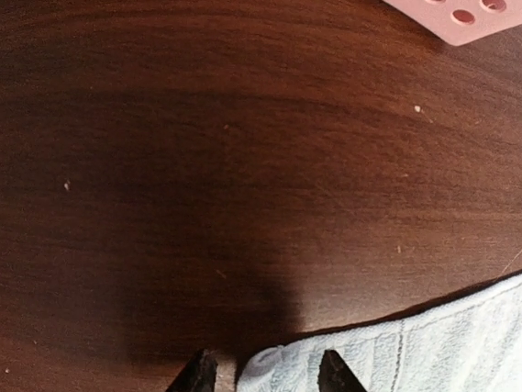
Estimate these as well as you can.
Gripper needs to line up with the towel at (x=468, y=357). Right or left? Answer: right
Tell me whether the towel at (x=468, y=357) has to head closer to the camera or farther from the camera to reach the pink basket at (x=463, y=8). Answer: closer
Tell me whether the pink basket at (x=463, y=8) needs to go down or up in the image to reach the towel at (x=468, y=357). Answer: down
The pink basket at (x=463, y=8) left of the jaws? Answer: no
